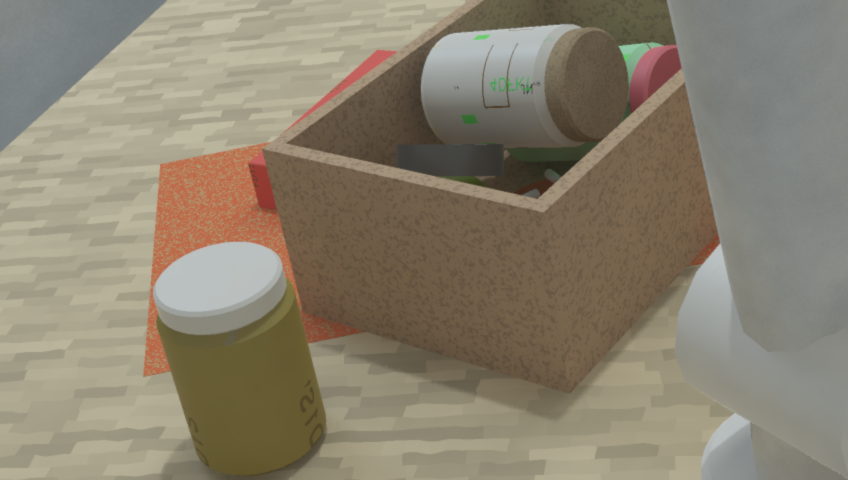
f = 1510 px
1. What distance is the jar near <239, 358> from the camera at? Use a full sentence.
The picture puts the jar near <239, 358> at a depth of 78.7 cm.
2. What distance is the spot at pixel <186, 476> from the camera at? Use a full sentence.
The picture puts the spot at pixel <186, 476> at a depth of 84.4 cm.
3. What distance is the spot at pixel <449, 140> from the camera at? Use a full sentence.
The picture puts the spot at pixel <449, 140> at a depth of 98.4 cm.
